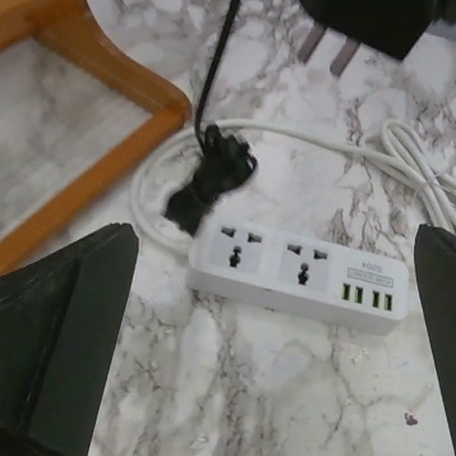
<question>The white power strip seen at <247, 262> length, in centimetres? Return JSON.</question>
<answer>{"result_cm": 15.8}</answer>
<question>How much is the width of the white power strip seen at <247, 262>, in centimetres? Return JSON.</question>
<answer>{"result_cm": 5.4}</answer>
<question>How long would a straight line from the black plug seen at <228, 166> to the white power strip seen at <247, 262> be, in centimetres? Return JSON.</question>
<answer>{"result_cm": 16.2}</answer>
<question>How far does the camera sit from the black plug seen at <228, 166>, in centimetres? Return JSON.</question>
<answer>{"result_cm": 20.1}</answer>
